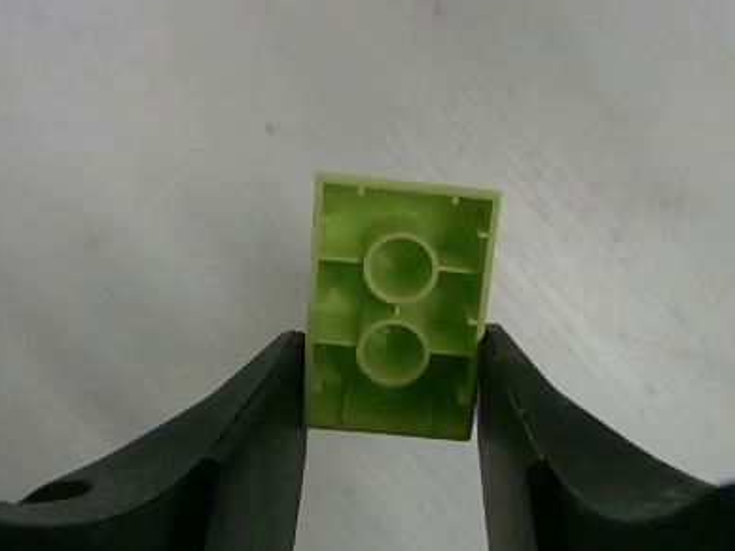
> Who's closer to the camera, the spot at pixel [374, 142] or the spot at pixel [247, 387]?
(1) the spot at pixel [247, 387] (2) the spot at pixel [374, 142]
1
> Tell me the distance from the viewpoint to the spot at pixel [394, 504].
(1) 396 mm (2) 224 mm
2
> What is the distance between the camera and the spot at pixel [366, 409]?
(1) 138 mm (2) 66 mm
1
> Determine whether the spot at pixel [681, 48] is positioned at a distance of less than 140 mm from the camera.
(1) Yes (2) No
2
> Range to the spot at pixel [421, 169]?
(1) 1249 mm (2) 704 mm (3) 397 mm (4) 224 mm
4
